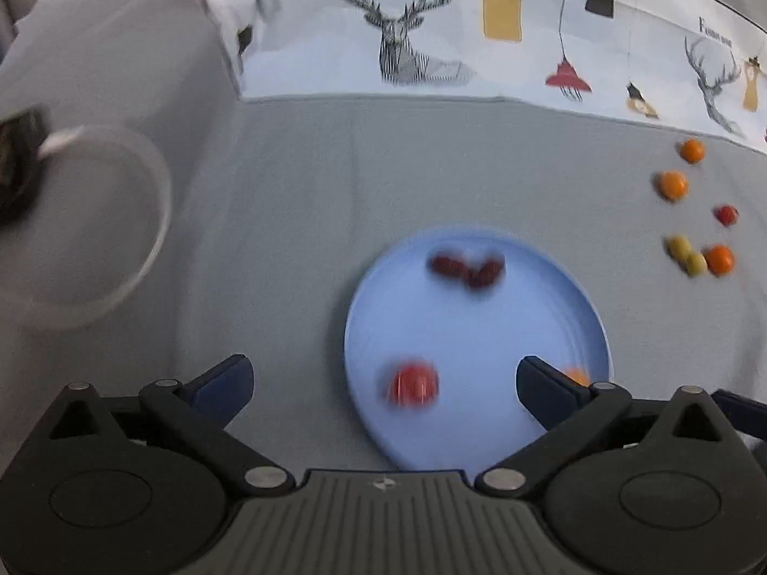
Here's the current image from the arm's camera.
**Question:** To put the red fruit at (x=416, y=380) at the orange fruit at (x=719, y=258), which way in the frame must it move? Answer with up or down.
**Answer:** up

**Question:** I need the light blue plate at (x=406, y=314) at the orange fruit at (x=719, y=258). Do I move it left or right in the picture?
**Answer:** right

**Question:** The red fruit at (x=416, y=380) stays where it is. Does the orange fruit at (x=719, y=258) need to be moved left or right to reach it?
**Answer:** left

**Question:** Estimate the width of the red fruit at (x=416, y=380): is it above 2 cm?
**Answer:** yes

